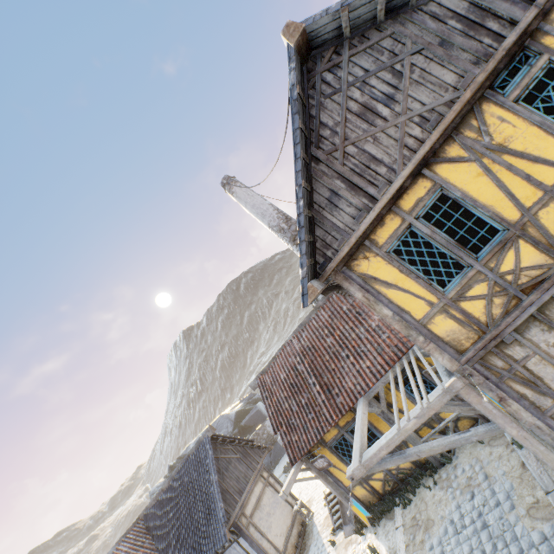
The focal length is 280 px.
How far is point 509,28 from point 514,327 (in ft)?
15.5

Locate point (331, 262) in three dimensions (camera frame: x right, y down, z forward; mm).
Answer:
(1073, -279, 5406)

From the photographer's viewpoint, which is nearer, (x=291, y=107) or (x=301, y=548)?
(x=291, y=107)

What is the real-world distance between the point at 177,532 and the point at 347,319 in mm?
12228

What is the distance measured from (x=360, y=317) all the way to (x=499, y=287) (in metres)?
5.04

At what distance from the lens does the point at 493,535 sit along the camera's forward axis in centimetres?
571

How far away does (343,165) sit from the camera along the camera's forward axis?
5148 millimetres

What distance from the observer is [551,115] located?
4.33 m

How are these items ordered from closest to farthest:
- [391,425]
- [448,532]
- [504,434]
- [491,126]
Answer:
[491,126], [448,532], [504,434], [391,425]

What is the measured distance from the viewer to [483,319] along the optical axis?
195 inches

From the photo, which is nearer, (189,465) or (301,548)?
(301,548)

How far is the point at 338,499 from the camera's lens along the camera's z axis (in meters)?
10.5

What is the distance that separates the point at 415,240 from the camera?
5152 mm

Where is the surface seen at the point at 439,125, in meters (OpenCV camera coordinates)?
(2.68, -2.50, 4.57)

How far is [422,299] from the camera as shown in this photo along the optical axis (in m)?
5.22

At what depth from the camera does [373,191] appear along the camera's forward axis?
5.02 m

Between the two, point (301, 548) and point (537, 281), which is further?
point (301, 548)

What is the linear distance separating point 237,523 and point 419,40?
50.7ft

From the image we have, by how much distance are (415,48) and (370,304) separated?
14.6 feet

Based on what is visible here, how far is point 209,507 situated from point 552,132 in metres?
15.2

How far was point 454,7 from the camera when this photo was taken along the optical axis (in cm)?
436

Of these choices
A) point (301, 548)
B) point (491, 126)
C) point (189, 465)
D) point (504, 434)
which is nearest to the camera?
point (491, 126)

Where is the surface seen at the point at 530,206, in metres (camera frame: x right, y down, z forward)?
(4.16, -1.16, 4.55)
